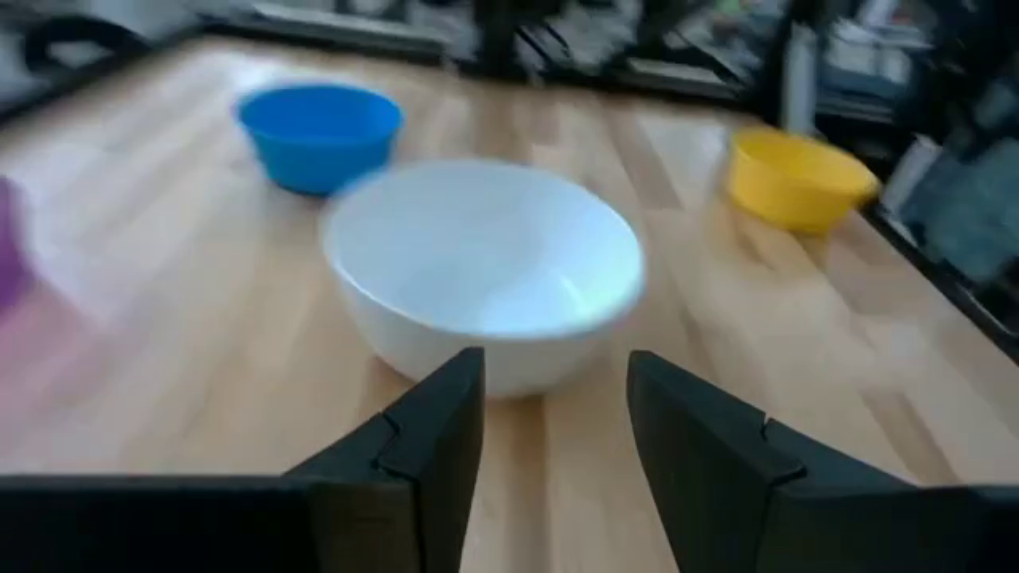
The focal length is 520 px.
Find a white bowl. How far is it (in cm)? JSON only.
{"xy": [486, 271], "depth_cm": 32.6}
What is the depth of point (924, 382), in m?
0.321
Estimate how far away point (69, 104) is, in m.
0.454
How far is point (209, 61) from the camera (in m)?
0.593
